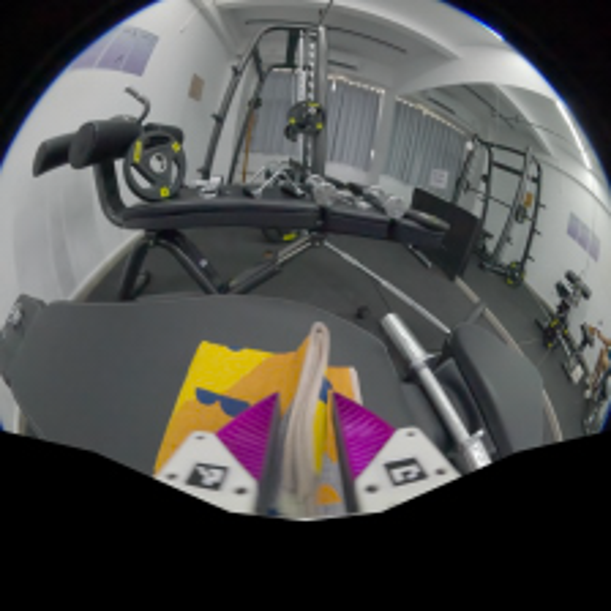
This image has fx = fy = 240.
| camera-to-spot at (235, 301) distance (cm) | 34.8 |
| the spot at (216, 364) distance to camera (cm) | 23.8 |
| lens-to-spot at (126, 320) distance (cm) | 27.5 |
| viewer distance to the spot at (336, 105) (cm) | 325.6 |
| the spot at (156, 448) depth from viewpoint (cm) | 15.5 |
